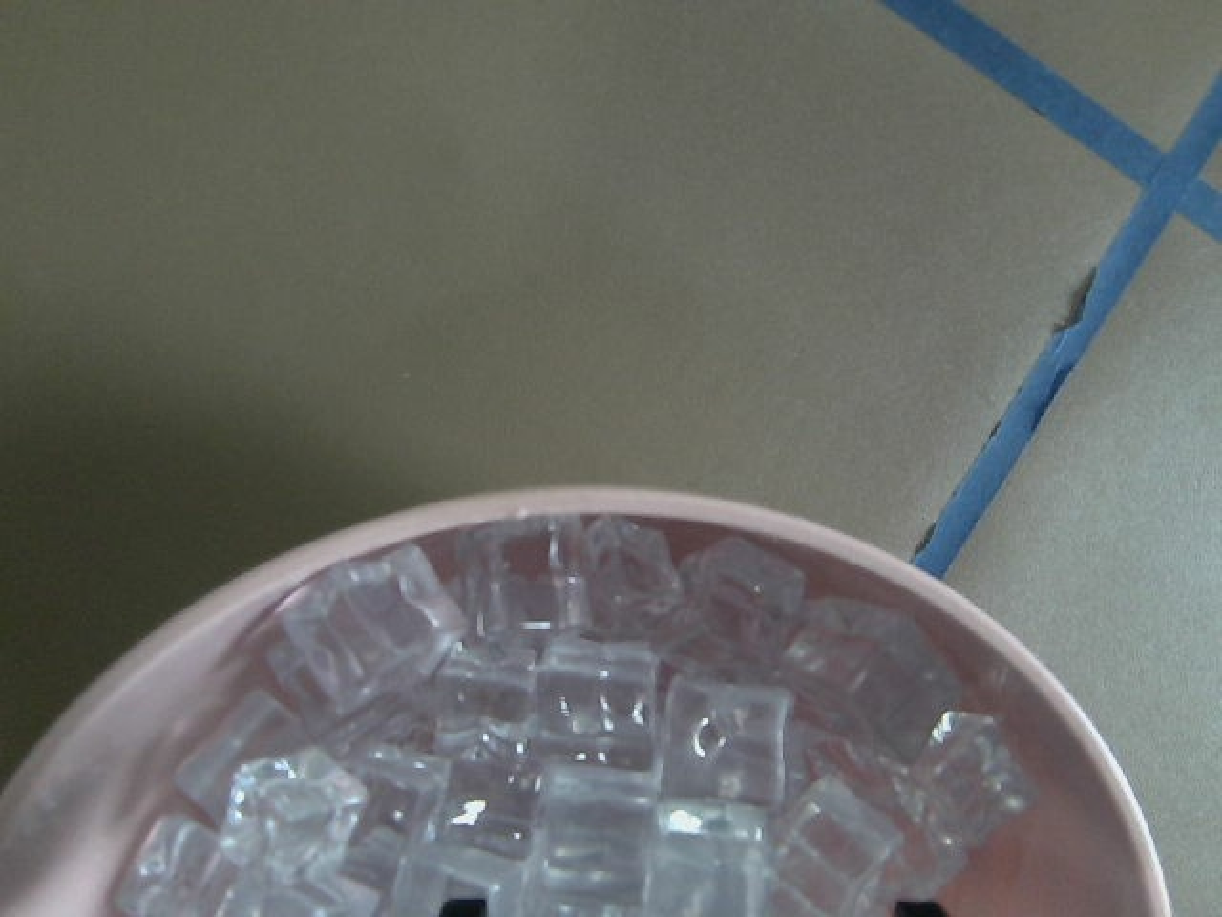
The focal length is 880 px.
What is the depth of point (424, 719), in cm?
17.3
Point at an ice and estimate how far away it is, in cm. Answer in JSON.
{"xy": [722, 734], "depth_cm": 17.3}
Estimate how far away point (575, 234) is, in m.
0.216
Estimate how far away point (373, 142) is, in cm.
20.8
